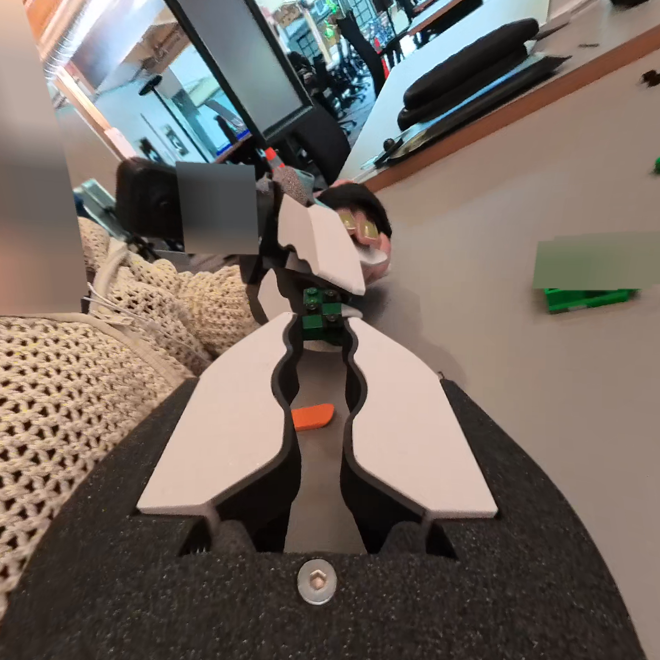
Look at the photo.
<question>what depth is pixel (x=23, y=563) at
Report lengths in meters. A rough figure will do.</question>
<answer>It's about 0.15 meters away.</answer>
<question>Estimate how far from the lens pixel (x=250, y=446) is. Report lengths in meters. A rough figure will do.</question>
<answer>0.07 meters.</answer>
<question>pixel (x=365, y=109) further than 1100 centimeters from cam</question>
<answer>nope</answer>
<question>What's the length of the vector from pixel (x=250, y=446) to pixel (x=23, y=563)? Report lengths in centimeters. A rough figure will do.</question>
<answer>Straight line: 17 centimeters.</answer>
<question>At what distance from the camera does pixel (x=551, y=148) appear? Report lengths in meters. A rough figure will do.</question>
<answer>The depth is 0.32 meters.</answer>
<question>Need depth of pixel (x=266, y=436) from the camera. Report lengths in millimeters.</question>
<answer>Roughly 75 millimeters.</answer>
